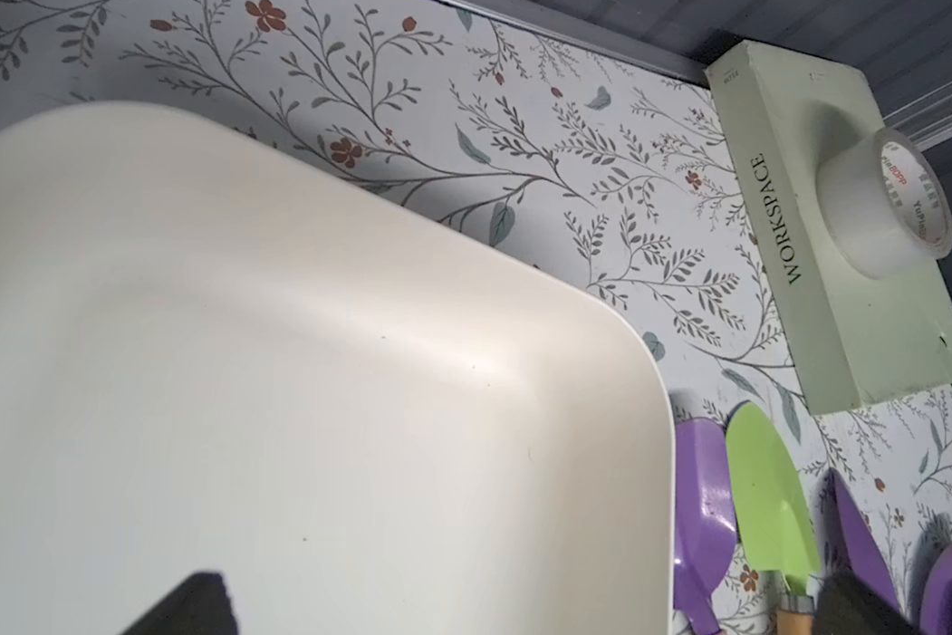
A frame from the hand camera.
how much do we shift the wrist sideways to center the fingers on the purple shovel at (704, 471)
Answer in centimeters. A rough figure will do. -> Maybe 10 centimeters to the right.
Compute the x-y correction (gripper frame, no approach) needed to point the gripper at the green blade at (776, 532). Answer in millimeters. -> The gripper should go 153 millimeters to the right and 212 millimeters down.
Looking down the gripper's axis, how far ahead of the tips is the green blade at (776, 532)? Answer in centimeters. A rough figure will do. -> The green blade at (776, 532): 19 centimeters.
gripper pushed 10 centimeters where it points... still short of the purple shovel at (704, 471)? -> yep
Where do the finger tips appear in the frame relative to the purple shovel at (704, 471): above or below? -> In the frame, the finger tips are below the purple shovel at (704, 471).
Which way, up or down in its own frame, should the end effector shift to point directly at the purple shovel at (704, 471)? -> It's down in the gripper's frame.
